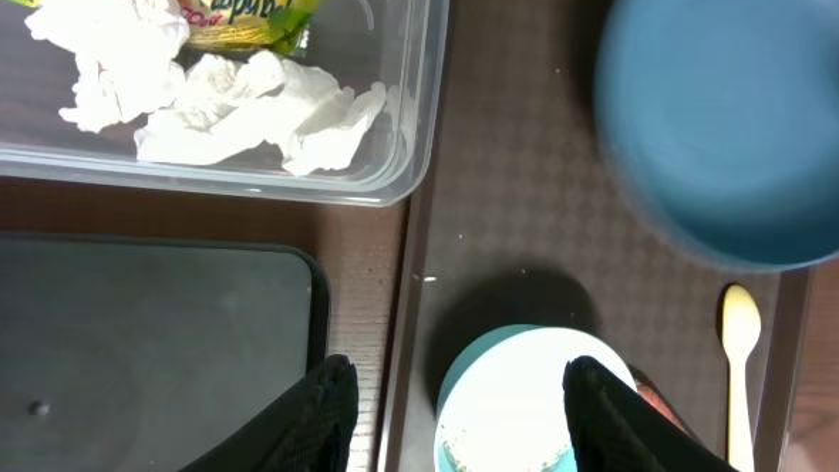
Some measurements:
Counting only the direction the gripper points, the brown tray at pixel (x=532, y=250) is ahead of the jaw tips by 7 in.
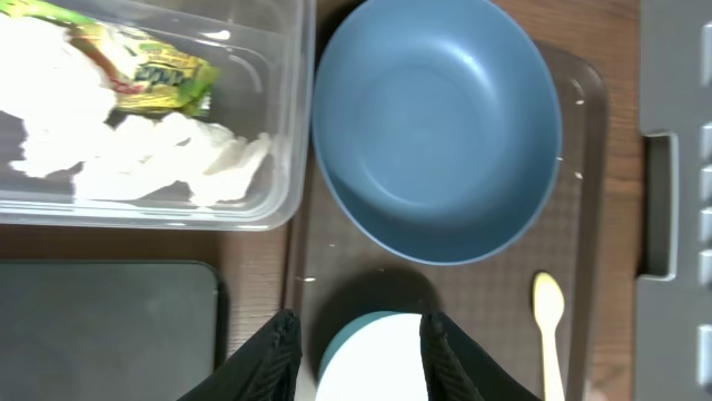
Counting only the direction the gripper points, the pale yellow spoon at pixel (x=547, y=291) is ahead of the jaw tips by 8 in.
